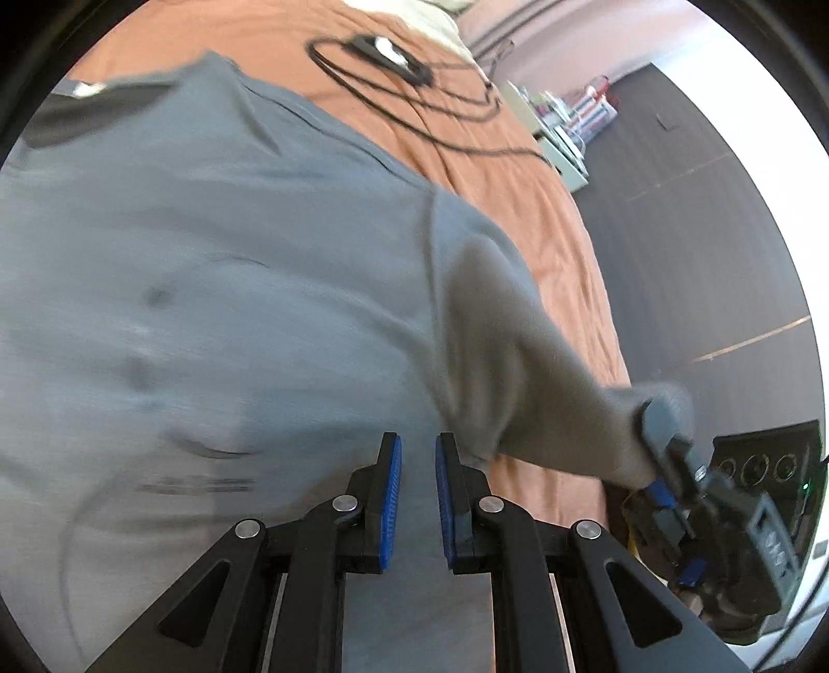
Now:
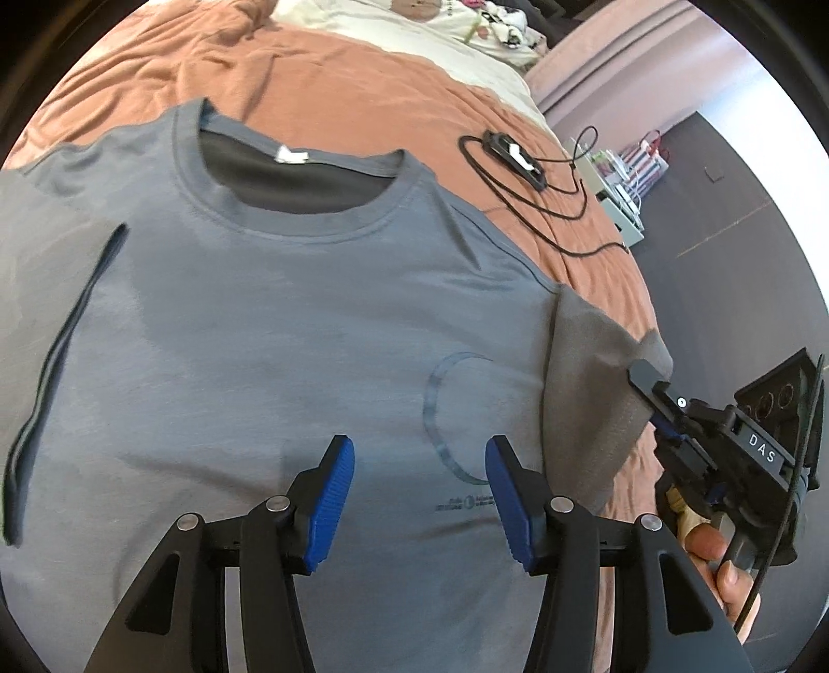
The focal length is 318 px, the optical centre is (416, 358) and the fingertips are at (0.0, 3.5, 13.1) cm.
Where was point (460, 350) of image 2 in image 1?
[215, 251]
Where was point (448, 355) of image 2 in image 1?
[191, 258]
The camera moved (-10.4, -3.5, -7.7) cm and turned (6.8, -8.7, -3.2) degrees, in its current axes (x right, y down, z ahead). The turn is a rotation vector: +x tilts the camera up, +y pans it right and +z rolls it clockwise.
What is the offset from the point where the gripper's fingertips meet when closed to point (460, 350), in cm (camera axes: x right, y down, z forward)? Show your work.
In image 1: (215, 251)
Lens distortion: too large to triangulate
Estimated depth: about 21.7 cm
Right of the camera = (x - centre x) * depth / focal length = (460 - 416) * 21.7 / 318 = 3.0 cm
Down from the camera = (y - centre y) * depth / focal length = (350 - 358) * 21.7 / 318 = -0.5 cm
From the fingertips = (right, down, depth) - fingertips = (3.0, -0.5, 21.7) - (0.0, 3.5, 13.1) = (3.0, -4.0, 8.6) cm
Between the fingers? no
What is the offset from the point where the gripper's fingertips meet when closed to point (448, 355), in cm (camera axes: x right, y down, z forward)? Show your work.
In image 1: (191, 258)
Lens distortion: too large to triangulate
Estimated depth: about 21.0 cm
Right of the camera = (x - centre x) * depth / focal length = (448 - 416) * 21.0 / 318 = 2.1 cm
Down from the camera = (y - centre y) * depth / focal length = (355 - 358) * 21.0 / 318 = -0.2 cm
From the fingertips = (right, down, depth) - fingertips = (2.1, -0.2, 21.0) - (0.0, 3.5, 13.1) = (2.1, -3.7, 7.9) cm
Between the fingers? no
